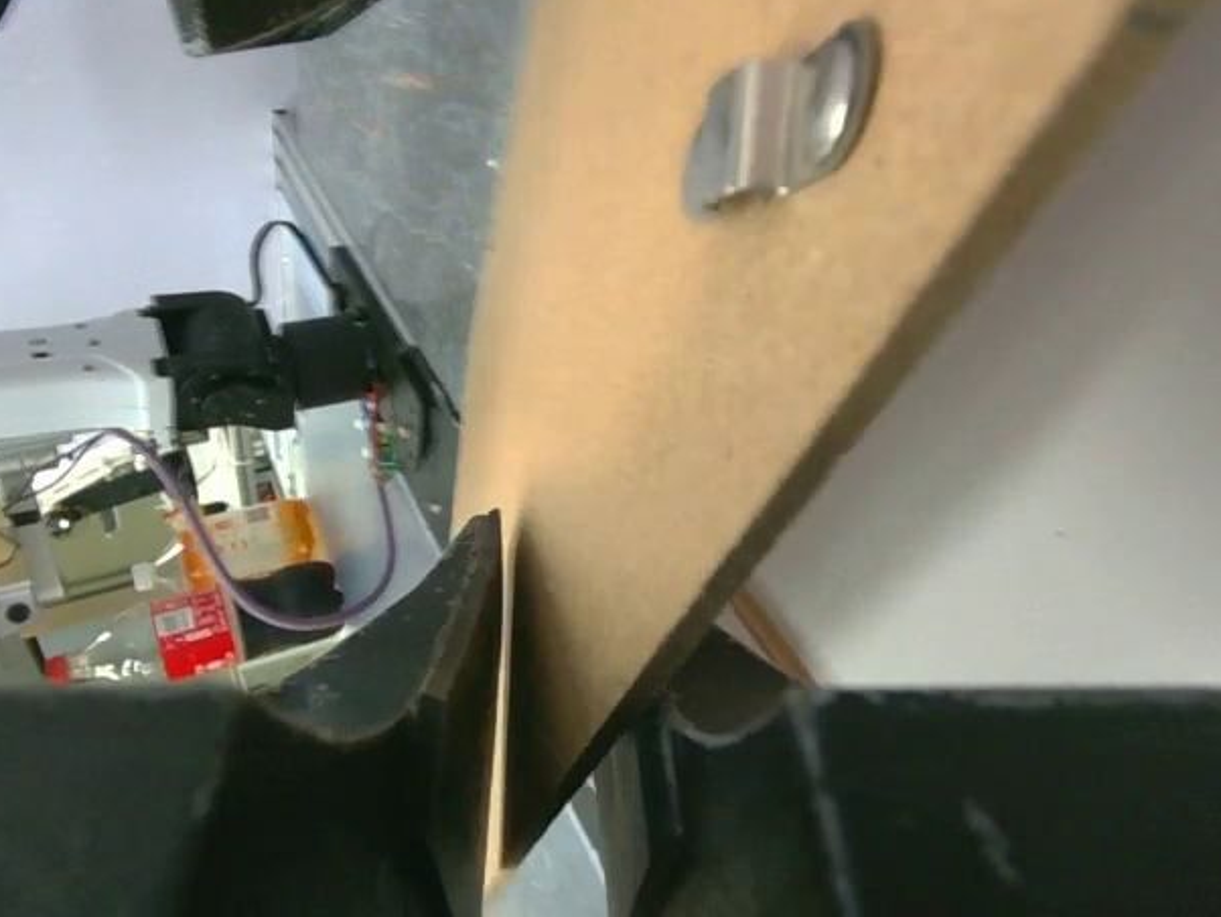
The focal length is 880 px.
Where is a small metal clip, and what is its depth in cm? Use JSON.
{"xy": [785, 106], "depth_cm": 6.6}
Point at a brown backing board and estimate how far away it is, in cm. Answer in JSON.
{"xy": [725, 390], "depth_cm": 7.7}
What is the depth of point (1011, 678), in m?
0.21
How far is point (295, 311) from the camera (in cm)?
88.7
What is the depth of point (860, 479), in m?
0.24
